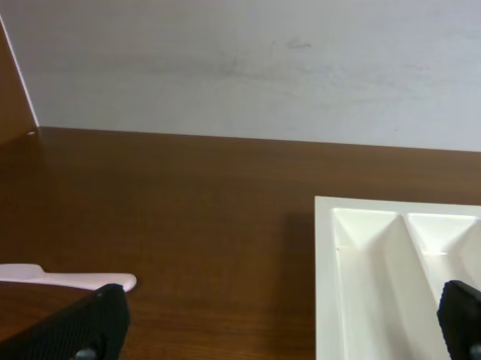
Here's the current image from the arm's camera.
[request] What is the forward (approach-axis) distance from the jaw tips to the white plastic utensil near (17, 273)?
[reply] 17.7 centimeters
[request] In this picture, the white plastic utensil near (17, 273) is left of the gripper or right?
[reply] Left
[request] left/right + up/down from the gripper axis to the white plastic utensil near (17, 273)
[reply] Left by 26.4 centimeters, down by 14.8 centimeters
